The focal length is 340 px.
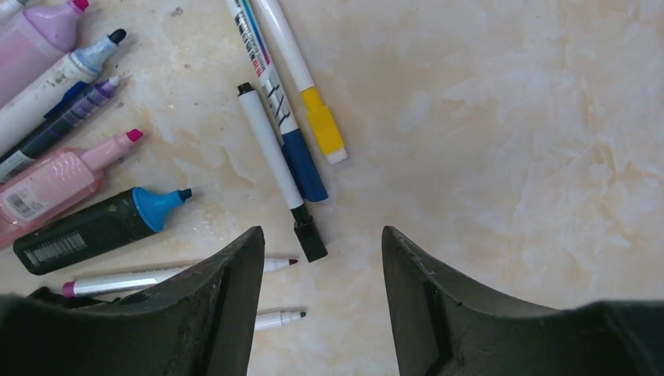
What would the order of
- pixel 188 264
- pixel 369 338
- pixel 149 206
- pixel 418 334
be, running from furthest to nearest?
pixel 369 338
pixel 188 264
pixel 149 206
pixel 418 334

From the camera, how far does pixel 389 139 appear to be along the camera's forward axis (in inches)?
7.70

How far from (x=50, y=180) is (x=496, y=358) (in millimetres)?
209

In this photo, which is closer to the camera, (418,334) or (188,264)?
(418,334)

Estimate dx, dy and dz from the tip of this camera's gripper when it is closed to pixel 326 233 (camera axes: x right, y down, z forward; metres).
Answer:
(0.000, 0.005, 0.058)

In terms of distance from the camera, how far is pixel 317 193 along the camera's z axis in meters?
0.190

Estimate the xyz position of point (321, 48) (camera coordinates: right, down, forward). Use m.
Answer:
(-0.006, -0.075, 0.179)

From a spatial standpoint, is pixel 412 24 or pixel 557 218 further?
pixel 557 218

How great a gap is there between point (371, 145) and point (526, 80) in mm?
97

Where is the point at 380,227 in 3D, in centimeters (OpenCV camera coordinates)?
(2.9, 2.3, 20.9)

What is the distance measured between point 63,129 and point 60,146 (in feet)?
0.045

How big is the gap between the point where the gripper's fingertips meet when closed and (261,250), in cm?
2.7

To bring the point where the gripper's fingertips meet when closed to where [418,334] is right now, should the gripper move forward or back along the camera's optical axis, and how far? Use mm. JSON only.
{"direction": "back", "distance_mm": 59}

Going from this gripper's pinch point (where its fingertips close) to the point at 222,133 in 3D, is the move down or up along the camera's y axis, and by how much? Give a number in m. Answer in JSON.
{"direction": "up", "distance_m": 0.052}

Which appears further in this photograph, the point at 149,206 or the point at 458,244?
the point at 458,244

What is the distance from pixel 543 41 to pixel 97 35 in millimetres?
238

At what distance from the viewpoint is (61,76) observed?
15.8 cm

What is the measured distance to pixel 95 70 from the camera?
16.3 cm

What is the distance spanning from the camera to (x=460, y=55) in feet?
0.613

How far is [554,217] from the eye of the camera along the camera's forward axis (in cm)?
21.9

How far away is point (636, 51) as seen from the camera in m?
0.196

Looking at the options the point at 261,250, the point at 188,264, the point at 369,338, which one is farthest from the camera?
the point at 369,338

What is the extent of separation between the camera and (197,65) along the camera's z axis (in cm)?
17.6

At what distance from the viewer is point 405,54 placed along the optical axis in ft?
0.604

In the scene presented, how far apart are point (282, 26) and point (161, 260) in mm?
149

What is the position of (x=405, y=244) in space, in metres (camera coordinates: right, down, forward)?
(0.026, 0.019, 0.120)

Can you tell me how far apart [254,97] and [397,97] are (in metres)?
0.078
